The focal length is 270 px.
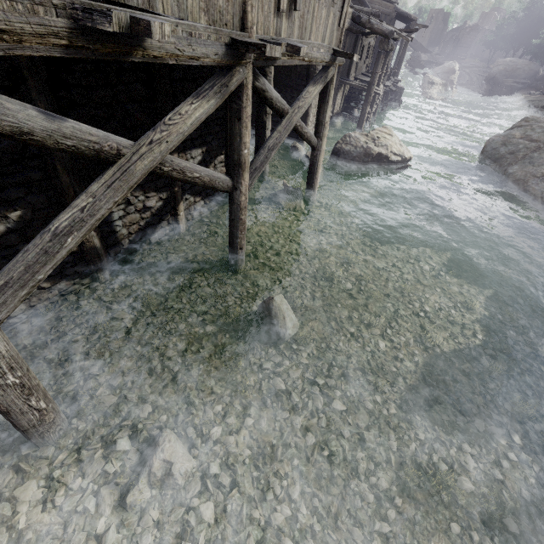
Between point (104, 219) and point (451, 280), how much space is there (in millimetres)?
9473

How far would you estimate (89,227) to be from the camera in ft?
10.5

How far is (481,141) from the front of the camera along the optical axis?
70.5ft

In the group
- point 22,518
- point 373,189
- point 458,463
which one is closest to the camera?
point 22,518

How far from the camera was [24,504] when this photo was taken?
343cm

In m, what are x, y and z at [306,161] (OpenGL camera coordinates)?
(1.59, 5.11, -12.53)

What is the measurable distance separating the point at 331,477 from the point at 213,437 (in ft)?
6.32

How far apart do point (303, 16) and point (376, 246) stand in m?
6.28

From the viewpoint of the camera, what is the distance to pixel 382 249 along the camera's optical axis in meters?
9.01

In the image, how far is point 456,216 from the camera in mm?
11602

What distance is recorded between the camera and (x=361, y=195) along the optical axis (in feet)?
38.5

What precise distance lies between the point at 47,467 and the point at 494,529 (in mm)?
6408

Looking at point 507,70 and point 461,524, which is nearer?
point 461,524

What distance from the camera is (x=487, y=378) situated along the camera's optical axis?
5879mm

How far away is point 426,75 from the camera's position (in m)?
39.6

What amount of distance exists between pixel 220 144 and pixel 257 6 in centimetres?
408

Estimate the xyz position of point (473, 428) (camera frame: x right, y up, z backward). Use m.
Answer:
(3.74, -2.91, -5.04)

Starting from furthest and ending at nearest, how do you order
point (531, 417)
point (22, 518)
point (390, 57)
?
point (390, 57) > point (531, 417) > point (22, 518)

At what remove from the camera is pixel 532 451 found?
4863mm

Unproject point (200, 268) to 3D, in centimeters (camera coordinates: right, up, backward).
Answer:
(-185, 10, -702)

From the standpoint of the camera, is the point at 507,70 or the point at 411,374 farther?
the point at 507,70

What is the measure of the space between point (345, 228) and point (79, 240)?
8.17m
